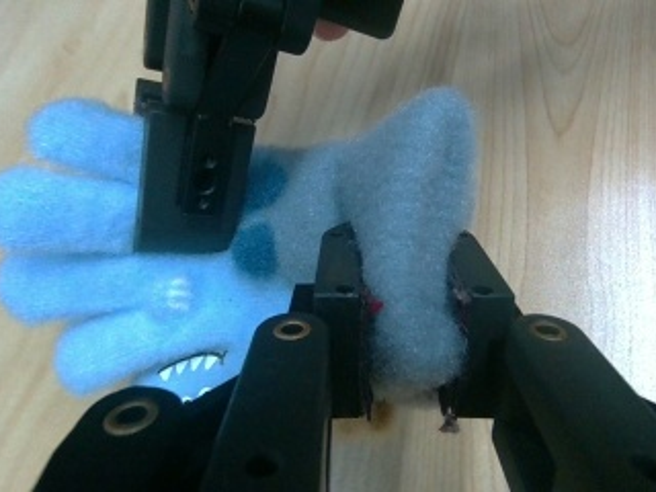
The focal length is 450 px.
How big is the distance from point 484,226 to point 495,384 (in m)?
0.095

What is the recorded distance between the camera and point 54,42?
29.5cm

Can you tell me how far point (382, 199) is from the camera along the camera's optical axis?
0.290ft

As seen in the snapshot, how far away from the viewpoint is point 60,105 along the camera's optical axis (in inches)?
4.42

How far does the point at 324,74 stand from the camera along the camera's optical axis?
214mm

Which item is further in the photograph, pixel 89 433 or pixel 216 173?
pixel 216 173

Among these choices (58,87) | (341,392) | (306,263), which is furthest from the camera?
(58,87)

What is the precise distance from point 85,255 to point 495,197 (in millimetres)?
136

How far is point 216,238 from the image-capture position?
120mm

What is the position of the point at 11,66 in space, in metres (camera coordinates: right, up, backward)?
(-0.204, 0.116, -0.297)

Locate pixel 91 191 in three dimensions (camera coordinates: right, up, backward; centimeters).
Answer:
(-5.8, 1.3, -11.2)

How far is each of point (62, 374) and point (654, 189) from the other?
0.646 ft

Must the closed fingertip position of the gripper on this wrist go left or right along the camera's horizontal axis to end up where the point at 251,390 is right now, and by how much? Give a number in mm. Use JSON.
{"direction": "left", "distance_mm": 26}

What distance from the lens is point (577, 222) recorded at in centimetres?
15.1

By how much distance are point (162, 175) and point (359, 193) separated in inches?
1.83

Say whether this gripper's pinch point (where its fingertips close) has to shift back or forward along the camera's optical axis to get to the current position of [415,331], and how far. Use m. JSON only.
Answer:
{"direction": "back", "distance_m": 0.037}

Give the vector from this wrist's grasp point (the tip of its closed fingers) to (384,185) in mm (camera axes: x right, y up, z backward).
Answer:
(-5, 20, 24)

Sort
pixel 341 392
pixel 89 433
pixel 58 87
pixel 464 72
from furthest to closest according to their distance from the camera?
pixel 58 87 > pixel 464 72 > pixel 341 392 > pixel 89 433

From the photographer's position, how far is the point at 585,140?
162mm

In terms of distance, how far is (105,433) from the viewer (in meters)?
0.054

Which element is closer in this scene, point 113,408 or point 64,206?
point 113,408

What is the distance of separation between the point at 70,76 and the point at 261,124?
0.143 meters

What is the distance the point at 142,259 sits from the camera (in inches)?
4.83

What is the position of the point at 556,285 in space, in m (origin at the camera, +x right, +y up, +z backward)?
(0.077, -0.013, -0.145)

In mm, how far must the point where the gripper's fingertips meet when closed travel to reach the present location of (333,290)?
40
